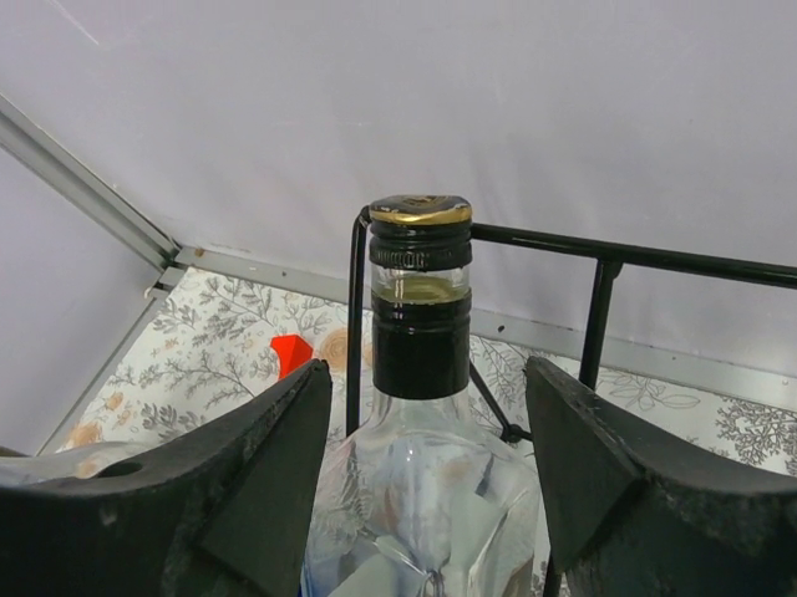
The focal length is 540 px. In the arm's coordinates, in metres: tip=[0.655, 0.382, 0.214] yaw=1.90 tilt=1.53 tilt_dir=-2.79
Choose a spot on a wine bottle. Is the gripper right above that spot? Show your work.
Wine bottle: pixel (420, 286)
Where the gripper would land: (435, 383)
Gap right in the image ≈ 0.004 m
Gap up in the image ≈ 0.017 m
Image right, in the arm's axes = (cos(yaw), sin(yaw)) = (cos(1.90), sin(1.90)) = (-0.323, 0.946)
Image up, in the arm's axes = (-sin(yaw), cos(yaw)) = (-0.946, -0.323)
Move = gap right × image right + gap up × image up = 0.004 × (-0.323, 0.946) + 0.017 × (-0.946, -0.323) = (-0.017, -0.002) m
Goal = tip + move = (0.655, 0.382) + (-0.017, -0.002) = (0.638, 0.380) m
Distance to move = √((-0.017)² + (-0.002)²) = 0.017 m
Lined up (within 0.02 m)? 0.017 < 0.02, so yes
